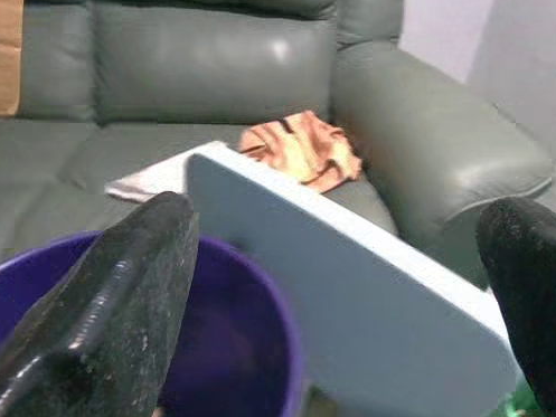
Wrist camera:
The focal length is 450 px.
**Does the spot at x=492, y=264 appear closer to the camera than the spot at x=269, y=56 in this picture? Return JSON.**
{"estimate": true}

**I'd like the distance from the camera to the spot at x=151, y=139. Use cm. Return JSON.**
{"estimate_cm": 91.2}

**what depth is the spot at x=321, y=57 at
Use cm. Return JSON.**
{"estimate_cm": 99.7}

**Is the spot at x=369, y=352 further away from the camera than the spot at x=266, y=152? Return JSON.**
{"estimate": false}

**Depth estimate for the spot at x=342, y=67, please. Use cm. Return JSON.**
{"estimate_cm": 100.1}

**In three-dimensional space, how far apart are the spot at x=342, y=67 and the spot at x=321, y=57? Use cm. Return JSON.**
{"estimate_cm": 5.3}

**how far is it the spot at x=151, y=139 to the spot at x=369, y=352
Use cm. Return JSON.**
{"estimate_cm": 65.9}

